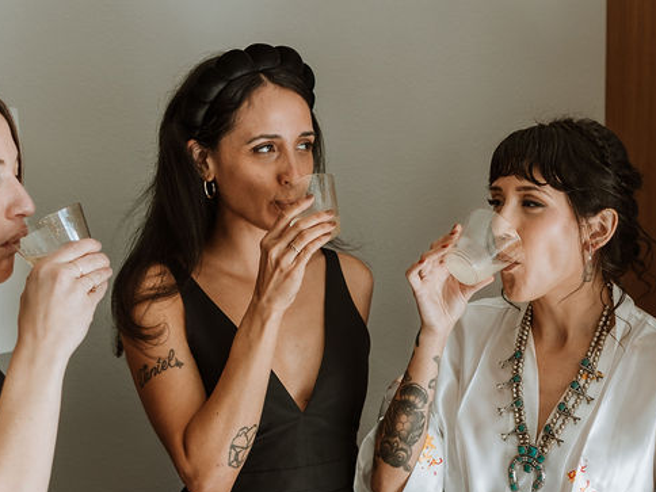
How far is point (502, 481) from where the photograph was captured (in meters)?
1.53

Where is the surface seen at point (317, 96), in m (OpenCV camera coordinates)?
(-0.02, -0.31, 2.18)

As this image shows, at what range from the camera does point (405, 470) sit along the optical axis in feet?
5.02

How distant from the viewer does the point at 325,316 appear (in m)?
1.68

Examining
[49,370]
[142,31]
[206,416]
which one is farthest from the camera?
[142,31]

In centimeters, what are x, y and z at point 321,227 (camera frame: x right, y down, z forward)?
(-1, -3, 142)

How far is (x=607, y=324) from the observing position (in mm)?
1556

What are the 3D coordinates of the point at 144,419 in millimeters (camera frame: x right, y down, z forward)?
(-382, 363, 2132)

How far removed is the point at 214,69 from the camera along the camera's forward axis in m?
1.60

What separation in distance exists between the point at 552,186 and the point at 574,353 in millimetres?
268

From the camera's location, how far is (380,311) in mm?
2276

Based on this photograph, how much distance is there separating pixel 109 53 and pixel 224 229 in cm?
58

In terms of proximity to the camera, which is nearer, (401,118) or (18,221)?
(18,221)

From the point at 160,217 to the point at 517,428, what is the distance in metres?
0.66

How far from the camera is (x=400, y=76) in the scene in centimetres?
224

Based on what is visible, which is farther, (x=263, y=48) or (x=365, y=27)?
(x=365, y=27)

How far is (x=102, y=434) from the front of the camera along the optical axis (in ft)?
6.92

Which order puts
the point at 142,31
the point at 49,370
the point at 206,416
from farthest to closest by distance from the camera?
1. the point at 142,31
2. the point at 206,416
3. the point at 49,370

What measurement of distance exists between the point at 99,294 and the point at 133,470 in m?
1.04

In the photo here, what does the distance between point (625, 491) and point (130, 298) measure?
0.79 meters

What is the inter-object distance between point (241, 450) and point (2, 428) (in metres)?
0.45

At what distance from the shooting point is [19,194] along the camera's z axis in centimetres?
127

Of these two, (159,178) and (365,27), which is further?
(365,27)
